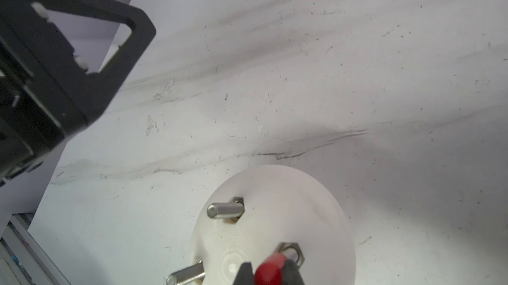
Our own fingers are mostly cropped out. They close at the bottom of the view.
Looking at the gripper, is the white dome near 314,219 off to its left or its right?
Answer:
Right.
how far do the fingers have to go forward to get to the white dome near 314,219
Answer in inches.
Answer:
1.5 inches.
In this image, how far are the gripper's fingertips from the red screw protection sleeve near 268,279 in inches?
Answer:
0.4 inches.
